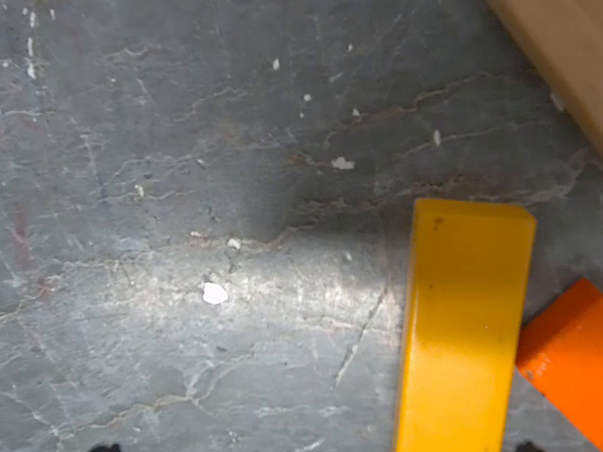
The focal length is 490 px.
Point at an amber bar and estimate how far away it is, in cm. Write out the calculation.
Position in the image: (462, 365)
Endpoints: (402, 360), (513, 370)
Apparent size = sqrt((513 - 402)^2 + (370 - 360)^2) = 111 px
Actual size ≈ 3.0 cm
Depth = focal length * actual size / apparent size = 490 * 3.0 / 111 = 13.2 cm
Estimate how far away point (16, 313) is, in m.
0.16
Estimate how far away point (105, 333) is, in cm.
16.0
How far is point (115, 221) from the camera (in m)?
0.15
